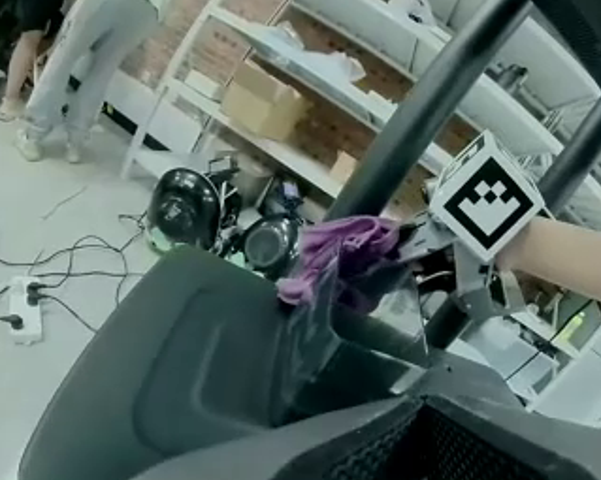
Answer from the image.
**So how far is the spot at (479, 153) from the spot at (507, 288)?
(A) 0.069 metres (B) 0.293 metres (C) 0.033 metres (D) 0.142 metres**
D

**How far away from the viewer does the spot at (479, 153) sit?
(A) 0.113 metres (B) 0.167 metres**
B

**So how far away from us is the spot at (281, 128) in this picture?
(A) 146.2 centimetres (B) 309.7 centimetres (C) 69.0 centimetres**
A

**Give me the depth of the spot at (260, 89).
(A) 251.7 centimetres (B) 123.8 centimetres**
B

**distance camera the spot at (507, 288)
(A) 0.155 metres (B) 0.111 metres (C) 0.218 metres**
C

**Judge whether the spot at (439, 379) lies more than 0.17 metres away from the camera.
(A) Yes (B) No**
A

